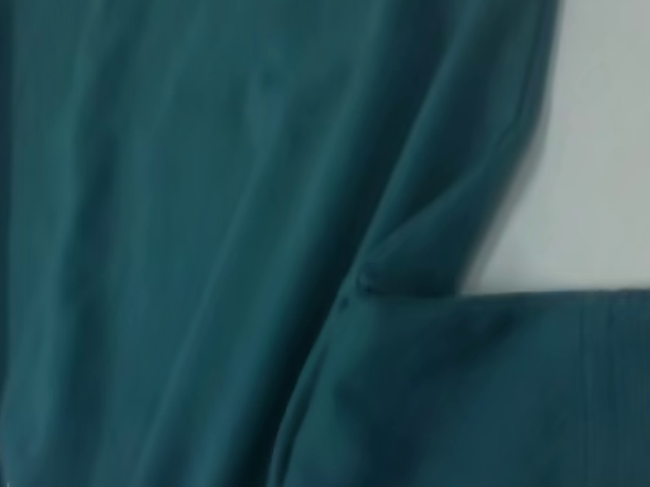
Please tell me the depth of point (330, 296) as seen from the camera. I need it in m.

about 0.275 m

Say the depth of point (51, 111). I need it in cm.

about 38.7 cm

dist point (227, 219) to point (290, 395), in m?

about 0.062 m

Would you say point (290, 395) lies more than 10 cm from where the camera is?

yes

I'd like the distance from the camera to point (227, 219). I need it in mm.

about 309 mm

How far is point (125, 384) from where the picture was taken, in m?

about 0.311 m

